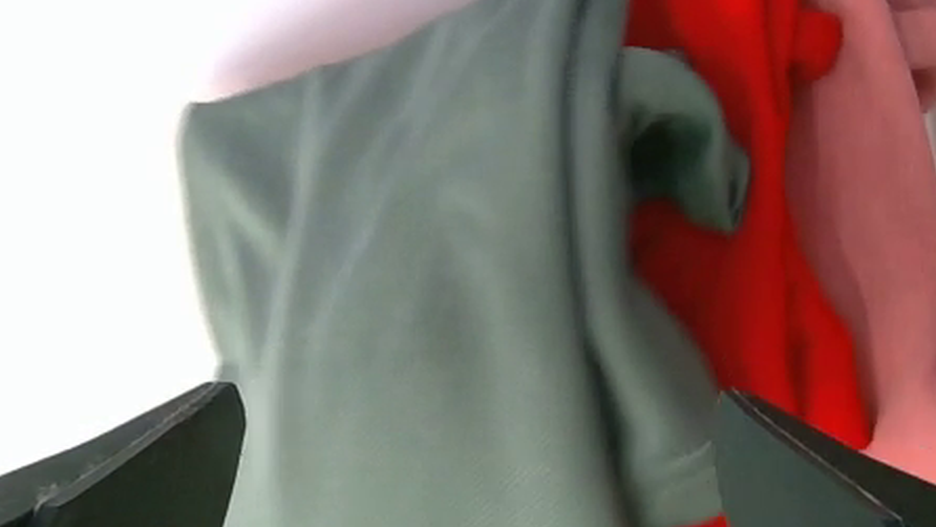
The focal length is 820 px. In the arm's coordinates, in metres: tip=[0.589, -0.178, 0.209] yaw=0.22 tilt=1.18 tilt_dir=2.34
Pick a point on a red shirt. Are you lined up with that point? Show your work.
Red shirt: pixel (735, 294)
Where the gripper would land if lowered straight down: (672, 400)
Gap right in the picture ≈ 0.003 m
Gap up in the picture ≈ 0.024 m
Picture right, in the arm's axes = (cos(yaw), sin(yaw)) = (cos(0.22), sin(0.22)) = (0.976, 0.218)
Picture up, in the arm's axes = (-sin(yaw), cos(yaw)) = (-0.218, 0.976)
Move = gap right * picture right + gap up * picture up = 0.003 * (0.976, 0.218) + 0.024 * (-0.218, 0.976) = (-0.002, 0.024) m
Goal = tip + move = (0.589, -0.178) + (-0.002, 0.024) = (0.587, -0.154) m
Distance to move = sqrt((-0.002)^2 + 0.024^2) = 0.024 m
Lined up (within 0.02 m)? 0.024 >= 0.02, so no
